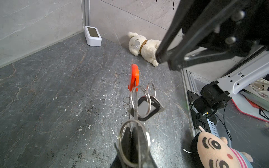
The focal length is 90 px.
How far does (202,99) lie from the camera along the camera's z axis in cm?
40.8

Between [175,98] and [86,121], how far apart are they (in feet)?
1.30

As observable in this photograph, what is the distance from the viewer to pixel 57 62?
1.311 feet

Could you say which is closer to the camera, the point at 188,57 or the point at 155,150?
the point at 188,57

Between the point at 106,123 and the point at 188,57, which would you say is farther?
the point at 106,123

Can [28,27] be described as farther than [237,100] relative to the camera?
No

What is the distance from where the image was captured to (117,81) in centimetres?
42.8

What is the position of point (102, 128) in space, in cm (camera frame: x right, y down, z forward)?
(-9.7, 13.8, 28.7)

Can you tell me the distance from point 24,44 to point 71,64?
0.600 feet

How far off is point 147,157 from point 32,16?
0.59 meters

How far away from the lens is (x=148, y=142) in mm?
73

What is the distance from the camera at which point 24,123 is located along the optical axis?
24.3 cm

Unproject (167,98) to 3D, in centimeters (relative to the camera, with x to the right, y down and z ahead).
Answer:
(16.1, 8.3, 45.0)

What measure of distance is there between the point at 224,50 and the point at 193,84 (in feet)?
1.90

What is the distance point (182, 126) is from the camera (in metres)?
0.37

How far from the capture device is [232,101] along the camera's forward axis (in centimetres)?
59.1

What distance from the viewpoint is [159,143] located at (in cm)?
30.6
